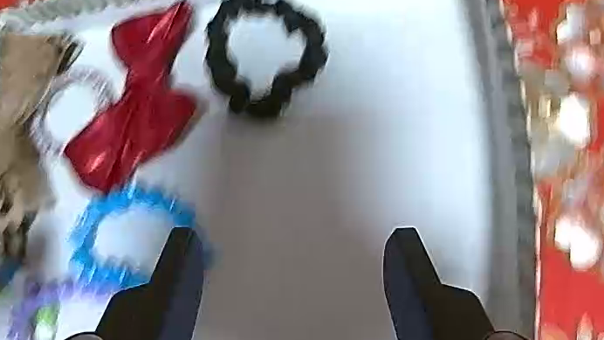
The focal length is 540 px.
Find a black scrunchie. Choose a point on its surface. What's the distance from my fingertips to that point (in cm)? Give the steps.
Where the fingertips would meet: at (289, 255), depth ≈ 12.9 cm
Black scrunchie: at (237, 5), depth ≈ 26.4 cm
Ahead = object depth - fingertip depth = 26.4 - 12.9 = 13.5 cm
Right of the fingertips ≈ -2.5 cm
Down from the fingertips ≈ -8.7 cm
Straight-line distance = sqrt(ahead^2 + right^2 + down^2) = sqrt(13.5^2 + (-2.5)^2 + (-8.7)^2) = 16.3 cm
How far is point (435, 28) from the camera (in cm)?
23.6
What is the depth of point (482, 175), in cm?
19.7
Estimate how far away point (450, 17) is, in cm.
23.6
